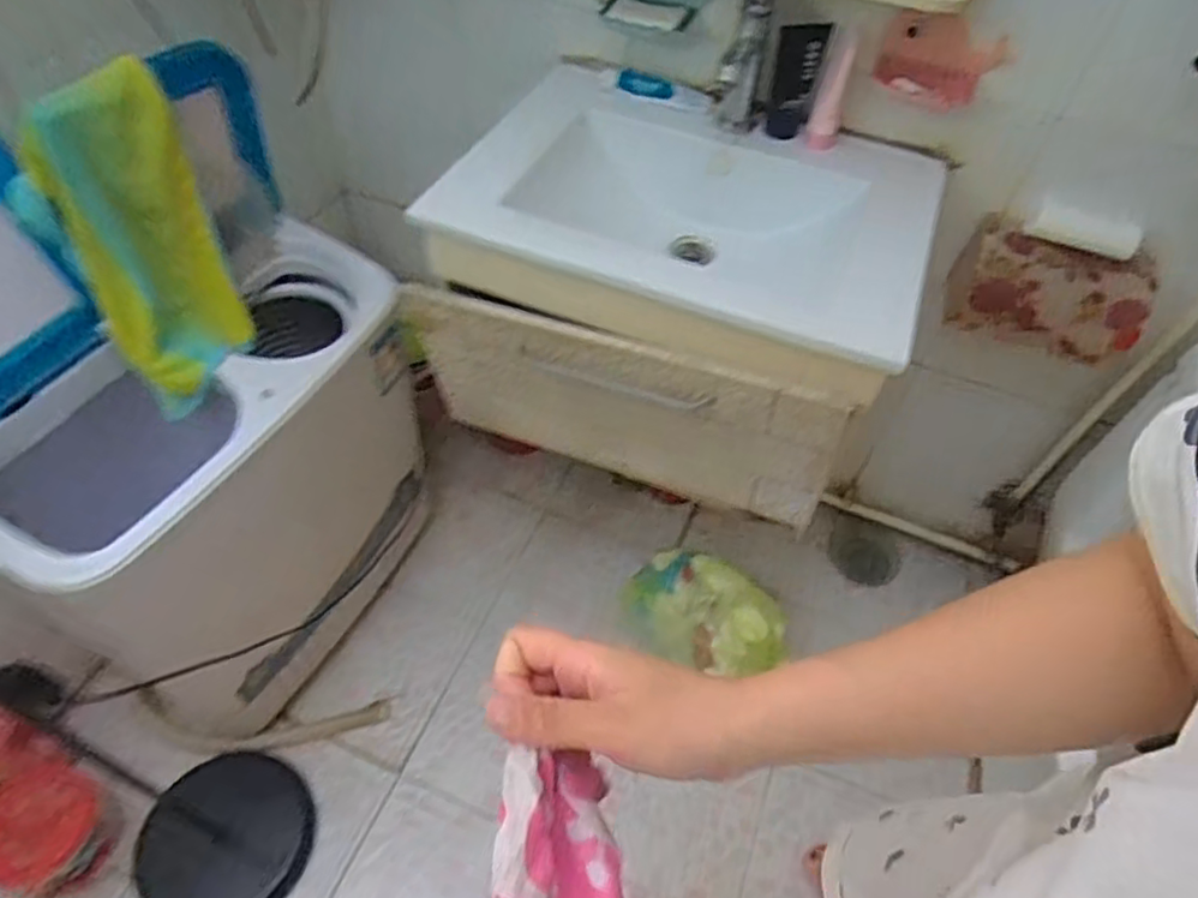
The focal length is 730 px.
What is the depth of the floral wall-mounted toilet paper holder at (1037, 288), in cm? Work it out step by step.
Opposite edges: (953, 265), (1149, 318)
Physical size ≈ 30.3 cm
Size in pixels = √((1149 − 953)² + (318 − 265)²) = 203 px
Depth = focal length × physical size / size in pixels = 730 × 30.3 / 203 = 109.0 cm
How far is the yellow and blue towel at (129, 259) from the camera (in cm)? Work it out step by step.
Opposite edges: (41, 98), (201, 400)
Physical size ≈ 40.4 cm
Size in pixels = √((201 − 41)² + (400 − 98)²) = 342 px
Depth = focal length × physical size / size in pixels = 730 × 40.4 / 342 = 86.2 cm
